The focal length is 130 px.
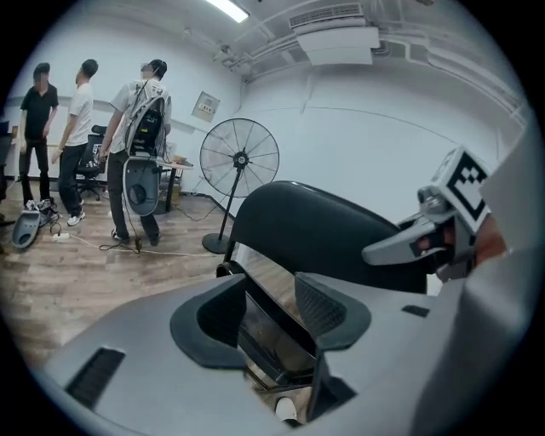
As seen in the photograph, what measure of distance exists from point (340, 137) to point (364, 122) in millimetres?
354

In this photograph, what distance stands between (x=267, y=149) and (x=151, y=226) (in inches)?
61.11

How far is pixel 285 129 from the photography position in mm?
1773

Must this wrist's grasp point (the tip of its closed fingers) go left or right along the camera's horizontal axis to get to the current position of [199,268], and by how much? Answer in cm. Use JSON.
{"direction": "left", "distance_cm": 68.7}

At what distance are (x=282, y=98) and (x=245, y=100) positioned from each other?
1.21 metres

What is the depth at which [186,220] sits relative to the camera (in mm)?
1740

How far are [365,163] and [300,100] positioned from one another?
4.695 feet

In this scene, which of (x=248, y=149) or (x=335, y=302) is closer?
(x=335, y=302)

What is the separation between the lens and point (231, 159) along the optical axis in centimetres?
119.4

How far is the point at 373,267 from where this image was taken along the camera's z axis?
5.06 inches

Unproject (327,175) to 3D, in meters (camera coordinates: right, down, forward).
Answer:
(0.664, -0.464, 1.428)

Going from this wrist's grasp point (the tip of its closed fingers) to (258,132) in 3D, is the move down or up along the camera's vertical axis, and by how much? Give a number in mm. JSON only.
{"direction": "up", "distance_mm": 861}

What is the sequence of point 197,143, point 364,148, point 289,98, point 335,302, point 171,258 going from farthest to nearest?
point 197,143 → point 289,98 → point 364,148 → point 171,258 → point 335,302

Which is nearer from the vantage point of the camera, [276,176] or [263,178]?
[263,178]

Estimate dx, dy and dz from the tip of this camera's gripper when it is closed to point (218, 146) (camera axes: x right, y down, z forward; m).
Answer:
(-0.508, -0.706, 0.979)

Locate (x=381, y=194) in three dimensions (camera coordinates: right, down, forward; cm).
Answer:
(113.2, -20.8, 108.0)

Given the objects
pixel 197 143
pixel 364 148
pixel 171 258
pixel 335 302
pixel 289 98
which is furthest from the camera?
pixel 197 143

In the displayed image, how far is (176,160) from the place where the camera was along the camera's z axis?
160.4cm

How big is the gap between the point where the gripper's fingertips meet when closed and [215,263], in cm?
135.1

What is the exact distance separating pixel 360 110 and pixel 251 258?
2.30m

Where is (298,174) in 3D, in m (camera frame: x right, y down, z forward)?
(0.360, -0.543, 1.655)

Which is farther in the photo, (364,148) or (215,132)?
(364,148)

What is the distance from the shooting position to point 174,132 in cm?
197.8

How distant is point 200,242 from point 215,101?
294.1cm

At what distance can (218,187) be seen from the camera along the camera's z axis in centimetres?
125.1

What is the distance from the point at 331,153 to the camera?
4.553 feet

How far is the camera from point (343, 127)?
1.28 m
